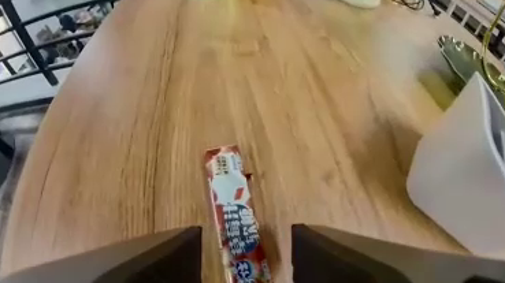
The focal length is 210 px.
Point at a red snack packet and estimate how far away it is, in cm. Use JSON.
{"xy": [240, 224], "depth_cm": 12.4}
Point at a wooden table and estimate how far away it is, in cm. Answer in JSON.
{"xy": [348, 96], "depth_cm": 20.8}
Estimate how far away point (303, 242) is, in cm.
8.3
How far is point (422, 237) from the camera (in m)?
0.122
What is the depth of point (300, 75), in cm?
22.3
